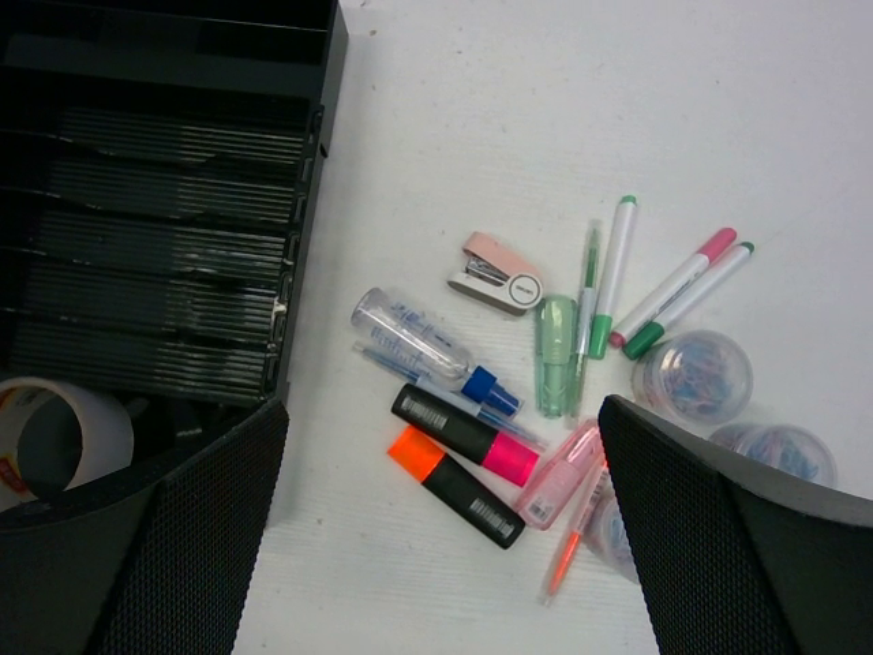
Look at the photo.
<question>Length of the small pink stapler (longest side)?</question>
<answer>6 cm</answer>
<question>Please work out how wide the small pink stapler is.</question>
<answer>4 cm</answer>
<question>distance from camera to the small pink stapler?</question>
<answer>37 cm</answer>
